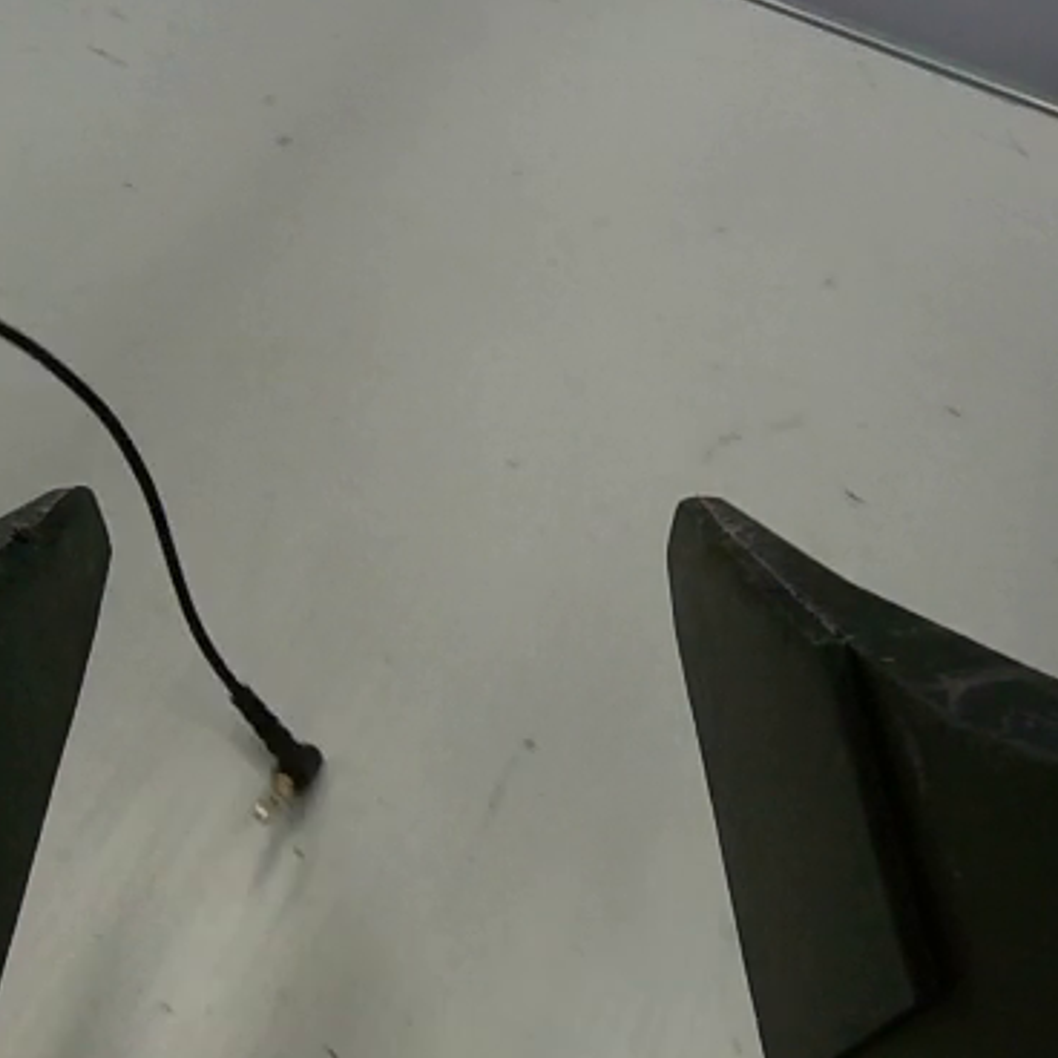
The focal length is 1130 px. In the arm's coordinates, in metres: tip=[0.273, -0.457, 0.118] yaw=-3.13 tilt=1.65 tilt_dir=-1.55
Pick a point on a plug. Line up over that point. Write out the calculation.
Plug: pixel (294, 763)
Spot straight below the gripper: (317, 824)
Error right in the picture ≈ -0.006 m
Error up in the picture ≈ 0.010 m
Picture right, in the arm's axes = (cos(yaw), sin(yaw)) = (cos(-3.13), sin(-3.13)) = (-1.000, -0.012)
Picture up, in the arm's axes = (-sin(yaw), cos(yaw)) = (0.012, -1.000)
Move = error right · picture right + error up · picture up = -0.006 · (-1.000, -0.012) + 0.010 · (0.012, -1.000) = (0.006, -0.010) m
New position = tip + move = (0.273, -0.457) + (0.006, -0.010) = (0.279, -0.467) m
Distance to move = √(0.006² + (-0.010)²) = 0.012 m
Lined up already (within 0.02 m)? 0.012 < 0.02, so yes
